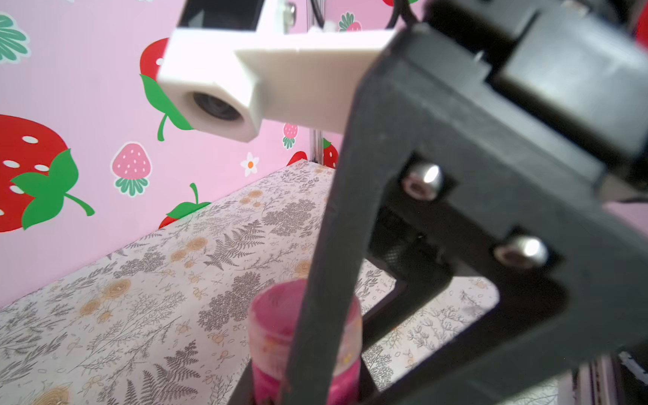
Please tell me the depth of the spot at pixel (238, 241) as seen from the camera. Roughly 52 cm from the viewpoint.
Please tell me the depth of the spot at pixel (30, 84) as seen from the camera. Roughly 38 cm from the viewpoint.
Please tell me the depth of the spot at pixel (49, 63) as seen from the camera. Roughly 39 cm from the viewpoint.
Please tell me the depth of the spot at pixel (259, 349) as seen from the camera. Roughly 6 cm from the viewpoint.
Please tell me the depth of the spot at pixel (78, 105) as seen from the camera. Roughly 42 cm from the viewpoint.
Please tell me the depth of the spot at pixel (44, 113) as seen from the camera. Roughly 40 cm from the viewpoint.
